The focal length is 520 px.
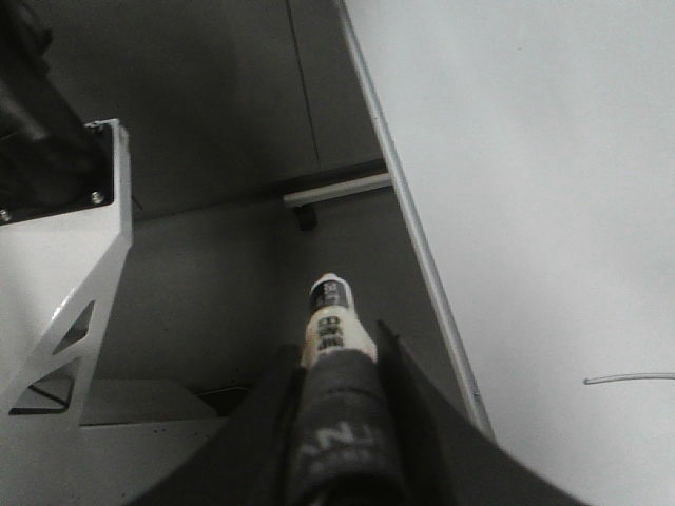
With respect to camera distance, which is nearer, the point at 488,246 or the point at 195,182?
the point at 488,246

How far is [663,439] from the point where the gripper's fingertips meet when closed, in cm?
24.5

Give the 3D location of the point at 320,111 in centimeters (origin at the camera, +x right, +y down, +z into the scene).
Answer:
(-2.6, -24.3, 97.4)

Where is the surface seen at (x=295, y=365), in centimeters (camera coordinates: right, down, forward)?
(-0.7, 2.4, 10.1)

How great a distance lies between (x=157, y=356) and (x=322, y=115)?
625mm

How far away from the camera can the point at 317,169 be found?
1.155 metres

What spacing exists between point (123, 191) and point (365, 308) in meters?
0.786

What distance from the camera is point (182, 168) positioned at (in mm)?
1110

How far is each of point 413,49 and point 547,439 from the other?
0.348 m

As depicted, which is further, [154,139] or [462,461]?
[154,139]

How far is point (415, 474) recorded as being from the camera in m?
0.068

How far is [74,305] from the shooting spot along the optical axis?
0.403 m

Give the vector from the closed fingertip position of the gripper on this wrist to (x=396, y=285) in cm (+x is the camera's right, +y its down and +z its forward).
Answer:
(13.4, 6.6, 103.2)

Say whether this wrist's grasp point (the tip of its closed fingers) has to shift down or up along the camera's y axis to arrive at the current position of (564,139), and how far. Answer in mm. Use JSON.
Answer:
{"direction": "up", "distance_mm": 99}

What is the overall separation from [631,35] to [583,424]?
9.19 inches

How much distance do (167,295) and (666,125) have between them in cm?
108.7

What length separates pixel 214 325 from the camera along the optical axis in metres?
1.153

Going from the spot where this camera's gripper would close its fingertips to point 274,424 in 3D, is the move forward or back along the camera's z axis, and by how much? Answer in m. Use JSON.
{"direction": "back", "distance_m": 0.037}

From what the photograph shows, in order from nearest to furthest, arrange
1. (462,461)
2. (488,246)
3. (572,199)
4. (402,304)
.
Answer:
(462,461) < (572,199) < (488,246) < (402,304)

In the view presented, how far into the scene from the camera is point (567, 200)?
1.111ft

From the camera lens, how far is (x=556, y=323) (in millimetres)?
338

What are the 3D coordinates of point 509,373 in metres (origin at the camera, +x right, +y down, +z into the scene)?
(0.123, 0.093, 0.367)

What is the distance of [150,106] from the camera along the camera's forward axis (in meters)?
0.921

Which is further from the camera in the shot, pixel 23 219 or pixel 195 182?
pixel 195 182

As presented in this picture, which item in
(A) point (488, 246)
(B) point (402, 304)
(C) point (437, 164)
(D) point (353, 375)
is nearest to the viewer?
(D) point (353, 375)

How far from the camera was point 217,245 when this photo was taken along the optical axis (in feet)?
4.085

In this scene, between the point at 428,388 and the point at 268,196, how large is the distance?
1.174 m
